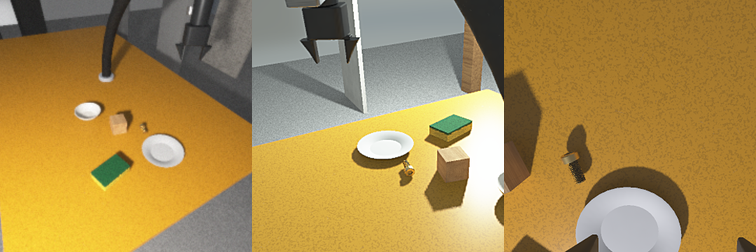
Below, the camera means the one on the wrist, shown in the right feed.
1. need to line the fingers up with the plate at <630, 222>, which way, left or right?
left
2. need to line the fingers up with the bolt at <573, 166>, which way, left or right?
left
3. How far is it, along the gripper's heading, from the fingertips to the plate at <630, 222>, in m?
0.303 metres
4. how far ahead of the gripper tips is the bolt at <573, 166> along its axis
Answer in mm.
281 millimetres
